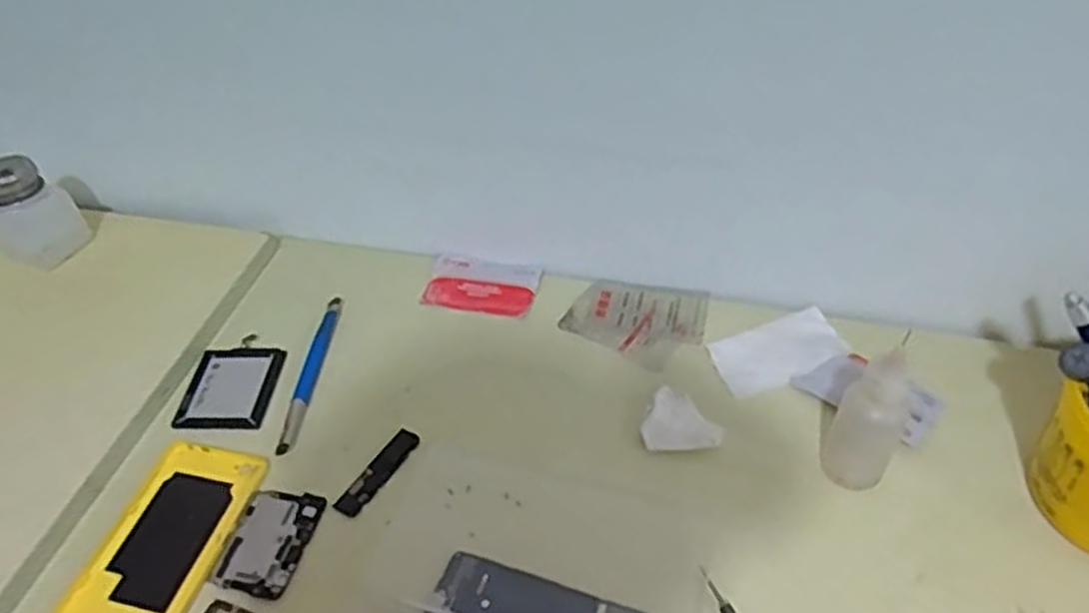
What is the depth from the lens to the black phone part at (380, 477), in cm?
50.5
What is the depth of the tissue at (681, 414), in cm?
51.2
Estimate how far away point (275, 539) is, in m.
0.477
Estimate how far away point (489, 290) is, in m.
0.611
